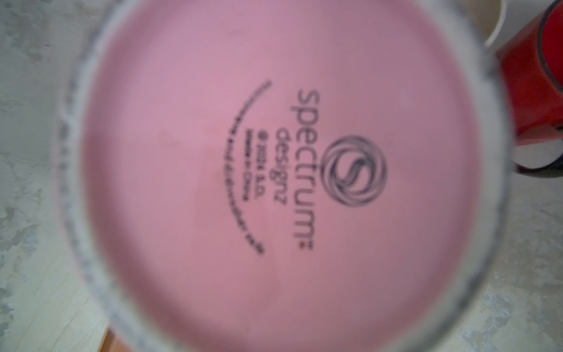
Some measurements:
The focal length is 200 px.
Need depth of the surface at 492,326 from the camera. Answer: Roughly 18.4 cm.
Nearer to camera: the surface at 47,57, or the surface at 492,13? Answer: The surface at 492,13.
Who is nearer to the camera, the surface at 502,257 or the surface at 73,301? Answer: The surface at 502,257.
